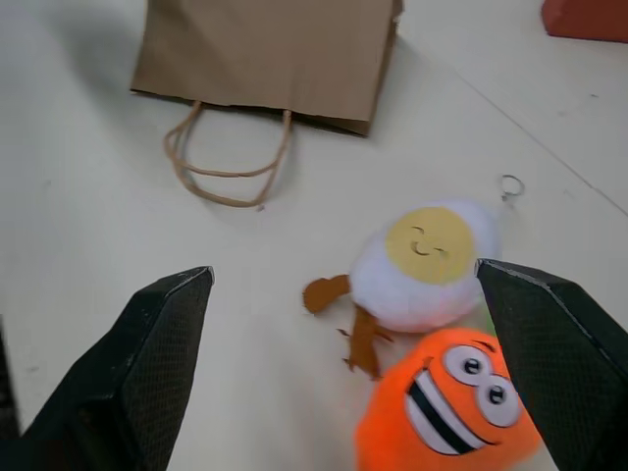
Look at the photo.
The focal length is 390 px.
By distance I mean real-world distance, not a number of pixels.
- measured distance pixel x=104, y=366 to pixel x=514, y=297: 3.2 inches
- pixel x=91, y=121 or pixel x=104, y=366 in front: Pixel x=104, y=366
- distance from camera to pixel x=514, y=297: 3.4 inches
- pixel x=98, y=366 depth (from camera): 2.4 inches
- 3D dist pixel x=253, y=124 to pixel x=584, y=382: 10.6 inches
